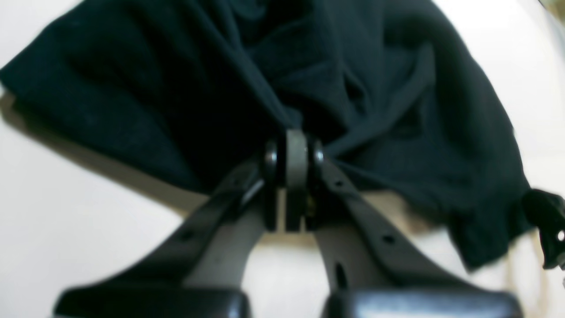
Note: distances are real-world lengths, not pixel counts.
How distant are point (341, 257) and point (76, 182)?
169 mm

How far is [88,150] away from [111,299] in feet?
0.51

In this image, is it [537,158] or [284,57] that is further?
[537,158]

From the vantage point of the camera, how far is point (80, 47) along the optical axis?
13.1cm

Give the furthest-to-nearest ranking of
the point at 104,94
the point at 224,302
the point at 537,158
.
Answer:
the point at 537,158
the point at 104,94
the point at 224,302

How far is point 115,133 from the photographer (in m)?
0.14

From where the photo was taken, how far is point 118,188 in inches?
6.18

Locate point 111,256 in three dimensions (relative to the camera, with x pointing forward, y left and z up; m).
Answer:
(0.148, 0.110, -0.059)

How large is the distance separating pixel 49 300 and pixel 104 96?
121 mm

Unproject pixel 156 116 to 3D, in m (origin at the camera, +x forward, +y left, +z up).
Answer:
(0.148, 0.081, 0.028)

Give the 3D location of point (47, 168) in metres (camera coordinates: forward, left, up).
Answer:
(0.147, 0.149, -0.004)

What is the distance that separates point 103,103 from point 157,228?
0.08m

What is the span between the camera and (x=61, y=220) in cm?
14.4

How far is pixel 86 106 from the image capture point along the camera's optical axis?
13.5cm

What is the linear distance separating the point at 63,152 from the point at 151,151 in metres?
0.06

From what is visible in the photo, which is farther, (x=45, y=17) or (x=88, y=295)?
(x=45, y=17)

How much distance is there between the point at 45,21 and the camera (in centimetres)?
16.2

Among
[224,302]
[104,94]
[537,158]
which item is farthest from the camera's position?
[537,158]

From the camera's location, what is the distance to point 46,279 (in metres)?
0.14

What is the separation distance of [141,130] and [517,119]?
1.539 feet

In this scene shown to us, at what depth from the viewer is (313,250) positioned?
0.642 feet

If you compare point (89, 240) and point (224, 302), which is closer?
point (224, 302)

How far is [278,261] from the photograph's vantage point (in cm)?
18.3
